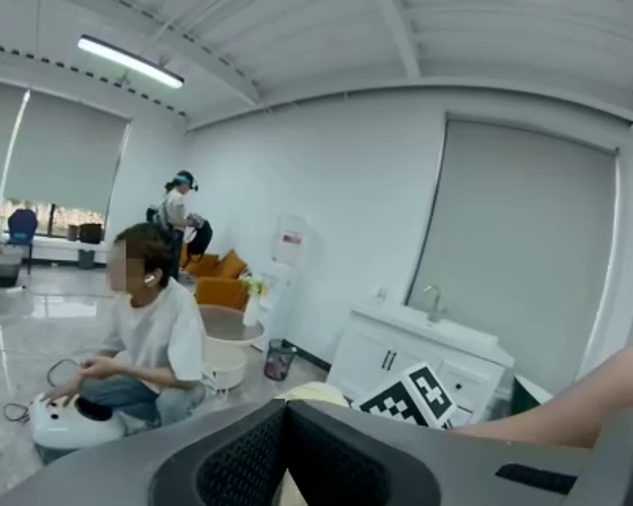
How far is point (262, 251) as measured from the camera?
2.599 m

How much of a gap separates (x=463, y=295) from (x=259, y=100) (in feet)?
9.935

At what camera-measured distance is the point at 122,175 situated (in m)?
3.046

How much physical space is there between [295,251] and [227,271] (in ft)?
3.039

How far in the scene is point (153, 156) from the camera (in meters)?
3.379

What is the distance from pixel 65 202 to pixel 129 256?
3734mm

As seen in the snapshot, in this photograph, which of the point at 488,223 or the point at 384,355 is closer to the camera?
the point at 384,355

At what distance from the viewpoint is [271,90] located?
2622 mm

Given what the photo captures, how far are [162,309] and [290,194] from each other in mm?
2011

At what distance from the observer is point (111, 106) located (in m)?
2.627

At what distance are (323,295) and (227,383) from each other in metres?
1.168

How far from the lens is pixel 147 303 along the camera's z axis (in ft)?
2.239

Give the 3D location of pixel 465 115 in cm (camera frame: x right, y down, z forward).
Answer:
(131.0, -120.6, 184.8)

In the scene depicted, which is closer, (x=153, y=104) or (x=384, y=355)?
(x=384, y=355)

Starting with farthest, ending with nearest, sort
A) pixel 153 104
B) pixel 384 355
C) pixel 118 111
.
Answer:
pixel 153 104, pixel 118 111, pixel 384 355

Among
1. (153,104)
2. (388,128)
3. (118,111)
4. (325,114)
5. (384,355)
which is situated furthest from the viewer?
(153,104)

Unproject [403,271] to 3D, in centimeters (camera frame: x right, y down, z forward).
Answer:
(71.0, 14.3, 191.3)

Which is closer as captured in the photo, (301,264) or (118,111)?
(301,264)

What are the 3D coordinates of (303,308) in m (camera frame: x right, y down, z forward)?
(-0.123, 0.534, 2.265)

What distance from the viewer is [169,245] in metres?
0.679

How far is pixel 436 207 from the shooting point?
193.1cm

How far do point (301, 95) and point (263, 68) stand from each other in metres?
0.532

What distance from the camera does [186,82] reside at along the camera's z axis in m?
2.634
